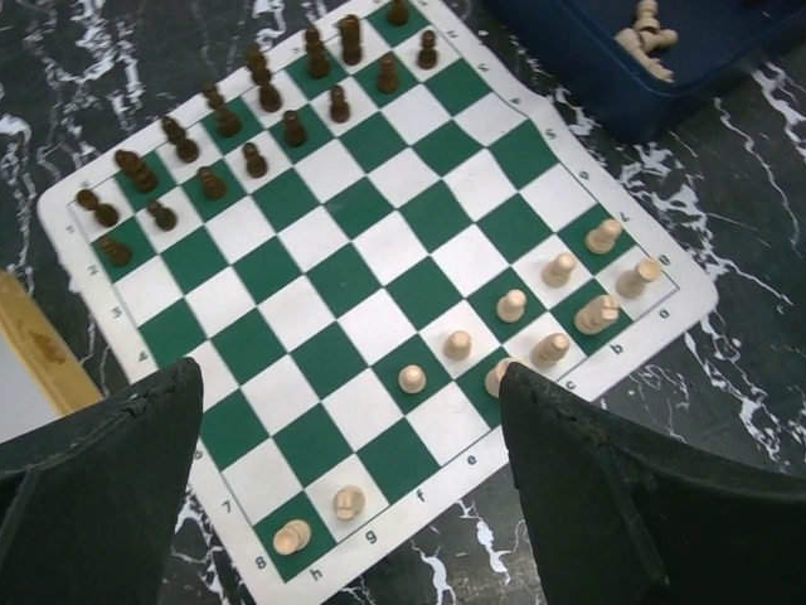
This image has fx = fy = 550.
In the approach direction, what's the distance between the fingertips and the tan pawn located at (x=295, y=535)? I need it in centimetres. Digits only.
1.1

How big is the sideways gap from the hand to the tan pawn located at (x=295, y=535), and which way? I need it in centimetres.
3.1 to the left

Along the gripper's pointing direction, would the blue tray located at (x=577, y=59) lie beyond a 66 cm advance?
nope

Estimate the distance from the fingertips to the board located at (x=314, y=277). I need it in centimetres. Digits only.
21.2

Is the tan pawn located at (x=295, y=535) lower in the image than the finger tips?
yep

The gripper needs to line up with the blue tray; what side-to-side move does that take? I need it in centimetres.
14.6 to the right

